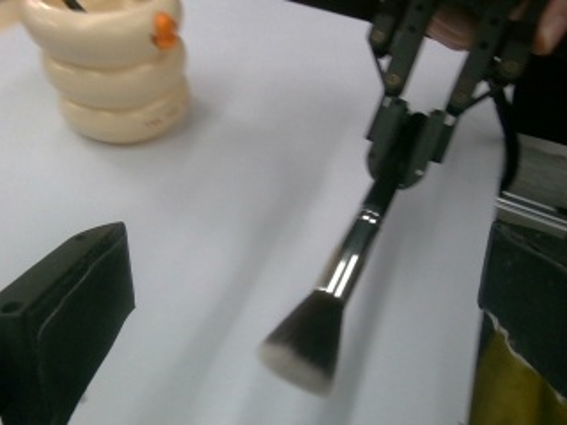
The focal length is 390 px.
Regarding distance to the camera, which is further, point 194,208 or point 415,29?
point 194,208

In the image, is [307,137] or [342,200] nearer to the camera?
[342,200]

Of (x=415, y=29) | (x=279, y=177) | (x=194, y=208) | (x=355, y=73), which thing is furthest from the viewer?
(x=355, y=73)

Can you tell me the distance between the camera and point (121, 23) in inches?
8.97

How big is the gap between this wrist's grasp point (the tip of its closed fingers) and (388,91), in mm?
105

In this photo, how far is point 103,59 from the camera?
238 mm

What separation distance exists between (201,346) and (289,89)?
255mm

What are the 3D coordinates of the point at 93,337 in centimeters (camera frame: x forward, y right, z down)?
(7.2, -3.7, 2.4)

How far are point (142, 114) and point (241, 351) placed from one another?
0.595 feet

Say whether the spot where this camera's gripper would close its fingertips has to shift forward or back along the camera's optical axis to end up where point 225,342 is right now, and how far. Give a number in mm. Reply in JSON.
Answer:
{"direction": "forward", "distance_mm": 94}

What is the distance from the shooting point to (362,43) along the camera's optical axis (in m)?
0.440

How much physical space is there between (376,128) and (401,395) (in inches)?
5.41

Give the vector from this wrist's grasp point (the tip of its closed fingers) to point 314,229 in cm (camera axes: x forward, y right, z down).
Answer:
(15.1, 1.7, 0.4)

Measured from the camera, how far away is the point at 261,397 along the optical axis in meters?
0.192

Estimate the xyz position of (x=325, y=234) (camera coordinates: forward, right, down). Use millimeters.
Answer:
(263, 28, 15)

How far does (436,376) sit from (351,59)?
12.83 inches

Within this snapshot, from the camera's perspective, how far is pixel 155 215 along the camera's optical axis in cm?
25.6

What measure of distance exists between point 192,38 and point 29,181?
0.239m

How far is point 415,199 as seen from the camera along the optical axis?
29.4cm

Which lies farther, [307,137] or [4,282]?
[307,137]

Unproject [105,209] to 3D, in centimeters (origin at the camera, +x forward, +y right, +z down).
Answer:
(25.4, -12.1, -0.2)

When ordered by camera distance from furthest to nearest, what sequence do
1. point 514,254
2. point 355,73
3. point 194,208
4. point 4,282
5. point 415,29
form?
point 355,73, point 194,208, point 4,282, point 415,29, point 514,254

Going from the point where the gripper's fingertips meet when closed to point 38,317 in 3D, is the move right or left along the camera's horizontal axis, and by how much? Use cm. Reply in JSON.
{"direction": "left", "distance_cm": 4.2}

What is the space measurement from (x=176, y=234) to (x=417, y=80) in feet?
0.973

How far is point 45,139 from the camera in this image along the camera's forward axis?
0.291 meters

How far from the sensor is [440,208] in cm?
29.0

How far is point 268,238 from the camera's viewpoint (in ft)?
0.838
